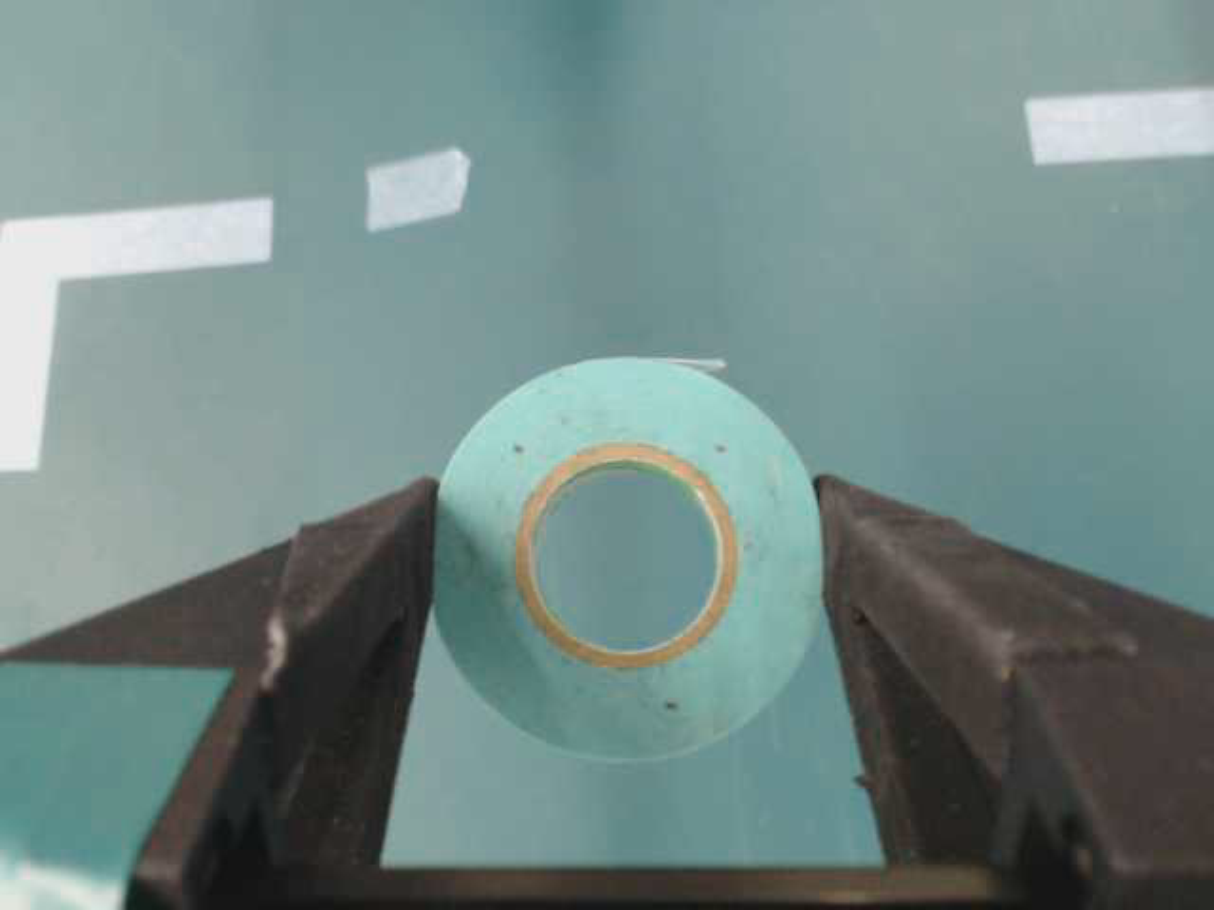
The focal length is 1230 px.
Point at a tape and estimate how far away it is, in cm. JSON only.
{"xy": [672, 696], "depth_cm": 15.8}
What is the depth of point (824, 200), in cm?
30.4
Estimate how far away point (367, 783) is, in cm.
12.3
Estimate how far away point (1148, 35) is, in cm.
30.8
